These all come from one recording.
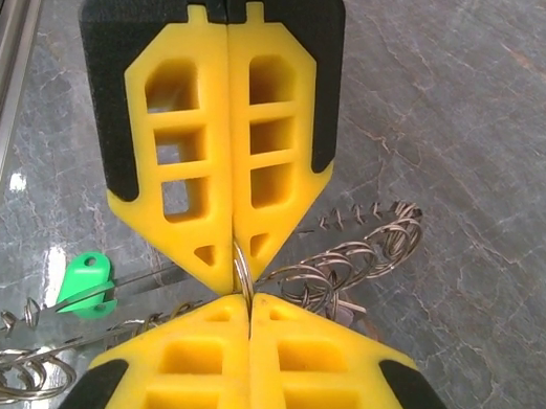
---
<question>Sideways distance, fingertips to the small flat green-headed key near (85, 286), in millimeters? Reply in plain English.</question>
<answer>84 mm left.</answer>
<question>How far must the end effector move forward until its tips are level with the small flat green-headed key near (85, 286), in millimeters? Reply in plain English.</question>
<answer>Still 88 mm.</answer>
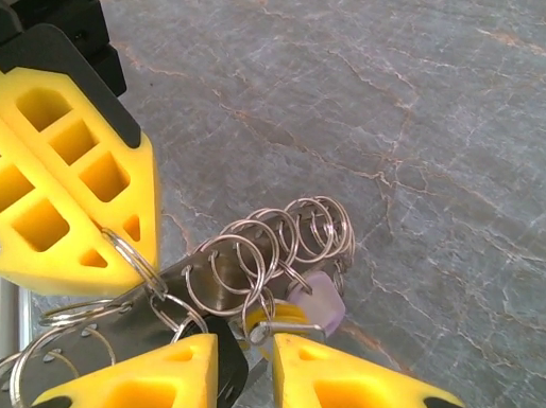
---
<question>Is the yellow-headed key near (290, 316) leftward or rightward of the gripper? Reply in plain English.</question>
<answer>Hmm, right.</answer>
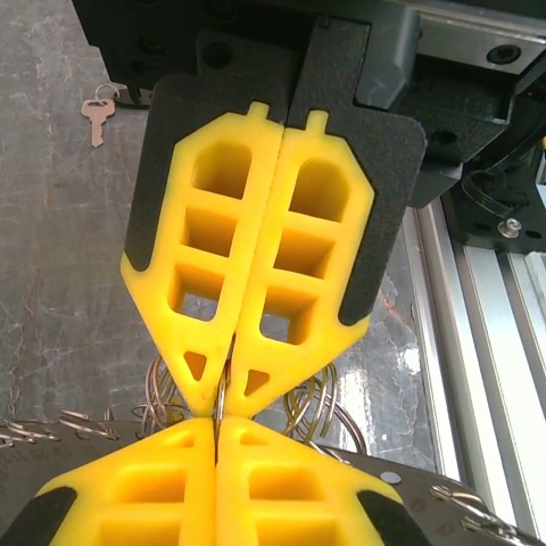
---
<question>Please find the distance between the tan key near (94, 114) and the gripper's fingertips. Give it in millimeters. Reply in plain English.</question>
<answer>approx 300 mm</answer>
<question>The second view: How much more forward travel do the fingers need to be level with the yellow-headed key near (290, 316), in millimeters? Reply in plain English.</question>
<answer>Something like 35 mm.</answer>
